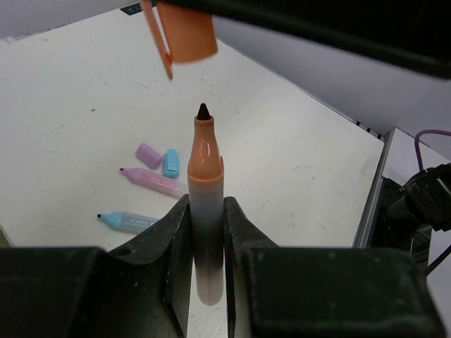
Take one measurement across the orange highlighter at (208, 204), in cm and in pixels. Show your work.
True size ≈ 1.3 cm
Endpoints: (189, 204), (223, 204)
Apparent size = 223 - 189 = 34 px
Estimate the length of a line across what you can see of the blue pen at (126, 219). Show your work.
True size ≈ 2.4 cm
Endpoints: (125, 231), (128, 213)
Apparent size = √((128 - 125)² + (231 - 213)²) = 18 px
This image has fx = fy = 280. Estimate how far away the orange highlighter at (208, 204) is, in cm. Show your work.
Depth = focal length · true size / apparent size = 280 · 1.3 / 34 = 10.7 cm
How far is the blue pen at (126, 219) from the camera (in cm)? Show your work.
Depth = focal length · true size / apparent size = 280 · 2.4 / 18 = 37.3 cm
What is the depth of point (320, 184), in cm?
50.6
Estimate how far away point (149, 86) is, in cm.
53.2
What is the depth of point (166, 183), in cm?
41.0
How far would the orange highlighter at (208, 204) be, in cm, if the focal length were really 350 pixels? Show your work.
Depth = focal length · true size / apparent size = 350 · 1.3 / 34 = 13.4 cm
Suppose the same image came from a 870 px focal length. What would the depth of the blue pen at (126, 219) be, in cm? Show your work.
Depth = focal length · true size / apparent size = 870 · 2.4 / 18 = 116.0 cm
